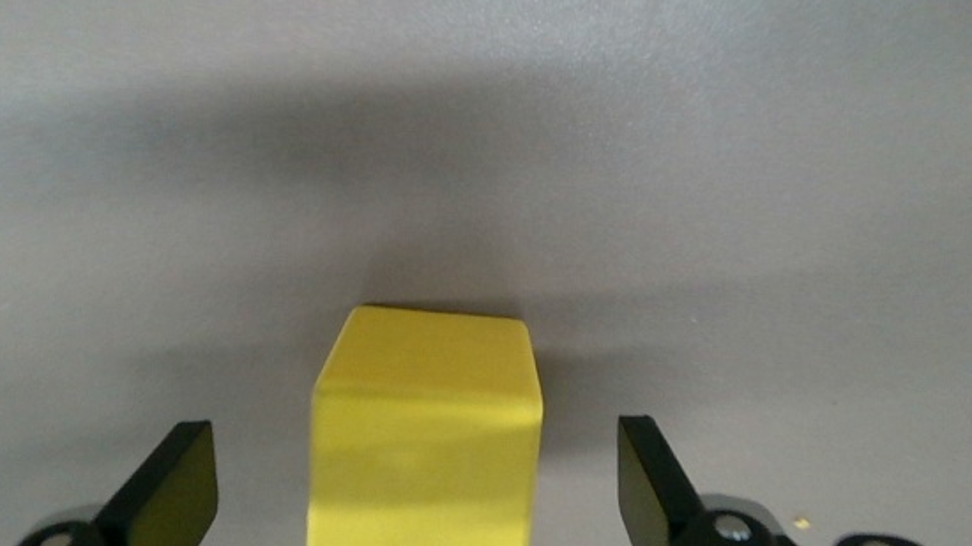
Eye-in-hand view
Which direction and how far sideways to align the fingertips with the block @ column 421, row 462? right: 0.2 centimetres
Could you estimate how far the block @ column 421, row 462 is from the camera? 14.3 centimetres
